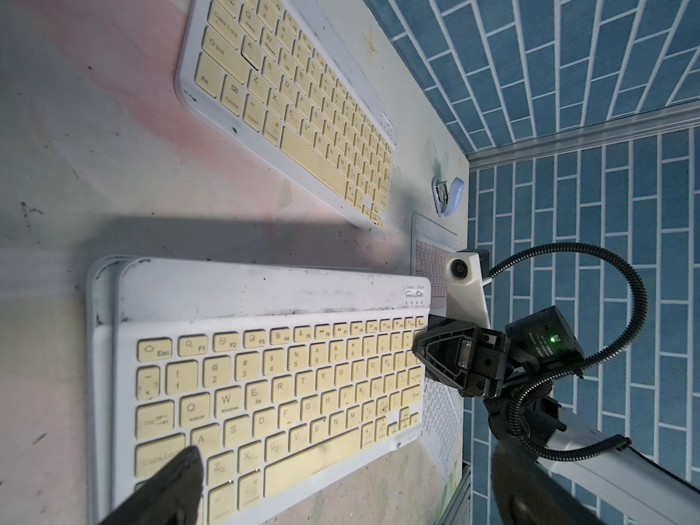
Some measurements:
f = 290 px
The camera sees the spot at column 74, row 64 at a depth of 5.2 in.
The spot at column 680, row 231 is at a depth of 22.3 in.
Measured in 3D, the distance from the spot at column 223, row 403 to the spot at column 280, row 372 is 1.5 in.
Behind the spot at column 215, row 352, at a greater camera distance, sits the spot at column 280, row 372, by 1.2 in.
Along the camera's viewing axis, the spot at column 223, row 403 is 6.3 in out.
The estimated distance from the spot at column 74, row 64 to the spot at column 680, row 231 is 34.1 in.
